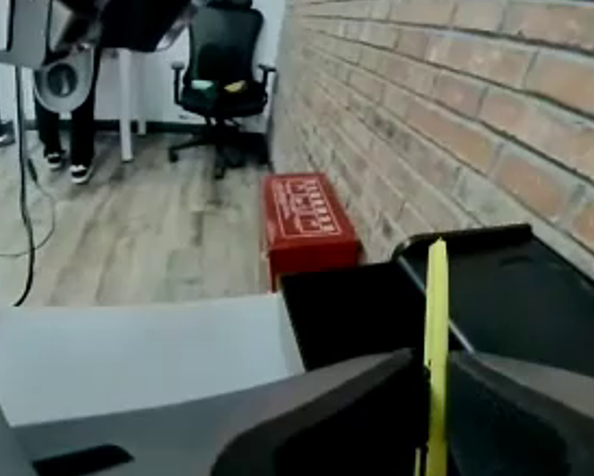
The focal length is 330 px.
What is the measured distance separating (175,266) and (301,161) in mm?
714

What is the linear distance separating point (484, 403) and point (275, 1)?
8.729 ft

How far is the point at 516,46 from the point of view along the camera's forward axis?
0.928 feet

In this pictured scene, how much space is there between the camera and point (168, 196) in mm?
2006

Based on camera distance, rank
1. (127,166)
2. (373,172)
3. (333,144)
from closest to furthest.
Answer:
(373,172) → (333,144) → (127,166)

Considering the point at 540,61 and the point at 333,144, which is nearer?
the point at 540,61

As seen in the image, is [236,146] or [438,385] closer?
[438,385]

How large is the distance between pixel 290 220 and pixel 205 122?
199.8cm

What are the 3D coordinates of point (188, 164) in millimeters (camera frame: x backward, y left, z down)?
(-2360, 767, -488)

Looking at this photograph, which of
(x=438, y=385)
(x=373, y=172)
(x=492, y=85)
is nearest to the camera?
(x=438, y=385)

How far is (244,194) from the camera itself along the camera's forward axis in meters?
2.047

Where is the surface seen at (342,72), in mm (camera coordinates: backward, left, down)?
(-889, -108, -479)

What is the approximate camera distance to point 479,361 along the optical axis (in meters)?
0.091

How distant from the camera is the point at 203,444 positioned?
0.063 meters

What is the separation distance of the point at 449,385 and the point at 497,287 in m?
0.116

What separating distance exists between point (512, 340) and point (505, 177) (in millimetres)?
254

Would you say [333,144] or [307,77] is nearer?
[333,144]

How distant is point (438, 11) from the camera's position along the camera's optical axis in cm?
43.0

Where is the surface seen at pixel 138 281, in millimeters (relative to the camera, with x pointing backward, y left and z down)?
(-1450, 668, 186)

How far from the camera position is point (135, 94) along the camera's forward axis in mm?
2562

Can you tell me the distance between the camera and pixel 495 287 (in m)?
0.186

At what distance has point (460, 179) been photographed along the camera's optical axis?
41.2 centimetres

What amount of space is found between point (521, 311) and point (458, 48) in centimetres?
40.9
